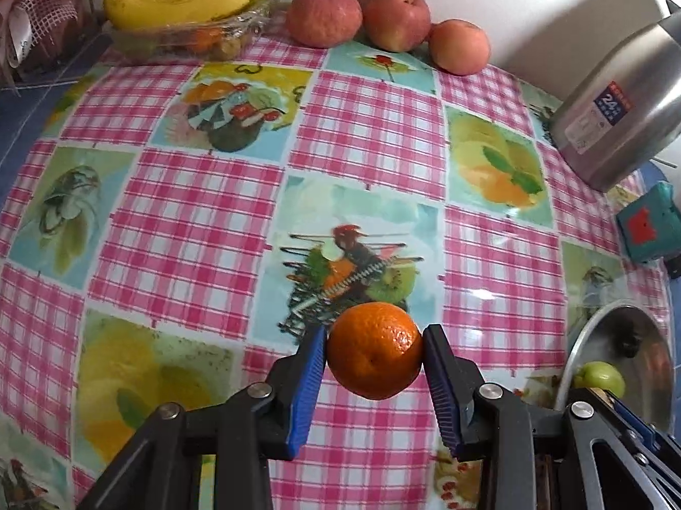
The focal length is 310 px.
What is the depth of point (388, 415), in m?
0.17
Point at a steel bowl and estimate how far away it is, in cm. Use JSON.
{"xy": [621, 335], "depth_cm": 23.4}
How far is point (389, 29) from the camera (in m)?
0.27
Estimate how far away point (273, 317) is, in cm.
17.8
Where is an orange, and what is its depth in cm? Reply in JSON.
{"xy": [375, 341], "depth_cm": 10.6}
